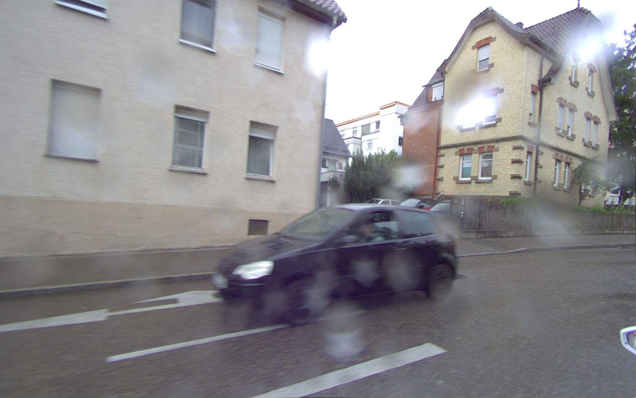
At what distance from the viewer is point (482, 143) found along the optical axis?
18.4m

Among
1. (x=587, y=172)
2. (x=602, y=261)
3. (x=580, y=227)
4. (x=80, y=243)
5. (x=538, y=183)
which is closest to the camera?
(x=80, y=243)

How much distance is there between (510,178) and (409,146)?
7.38 metres

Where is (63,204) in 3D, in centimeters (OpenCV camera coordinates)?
(-533, 6, 675)

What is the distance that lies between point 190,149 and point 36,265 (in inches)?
156

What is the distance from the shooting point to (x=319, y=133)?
9.99 metres

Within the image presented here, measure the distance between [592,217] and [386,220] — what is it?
57.9 ft

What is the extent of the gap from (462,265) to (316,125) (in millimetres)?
6176

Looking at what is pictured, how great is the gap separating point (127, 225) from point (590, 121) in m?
27.2

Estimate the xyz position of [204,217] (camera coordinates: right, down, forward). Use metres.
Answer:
(-2.95, 0.38, 8.32)

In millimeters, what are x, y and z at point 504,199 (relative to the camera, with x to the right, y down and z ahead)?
(8741, -95, 15510)

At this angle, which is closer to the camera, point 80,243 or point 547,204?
point 80,243

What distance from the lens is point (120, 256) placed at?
7.25 metres

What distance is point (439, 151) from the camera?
20.9 m

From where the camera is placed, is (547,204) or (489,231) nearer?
(489,231)

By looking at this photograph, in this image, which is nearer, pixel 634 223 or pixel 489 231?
pixel 489 231

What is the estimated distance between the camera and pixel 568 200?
66.0 feet

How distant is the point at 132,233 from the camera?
7.44m

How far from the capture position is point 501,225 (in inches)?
553

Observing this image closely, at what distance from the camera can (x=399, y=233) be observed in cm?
524

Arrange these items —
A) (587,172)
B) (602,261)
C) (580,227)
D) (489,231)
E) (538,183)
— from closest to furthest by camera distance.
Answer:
(602,261) < (489,231) < (580,227) < (538,183) < (587,172)

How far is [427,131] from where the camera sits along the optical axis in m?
21.8

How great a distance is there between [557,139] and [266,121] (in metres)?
18.4
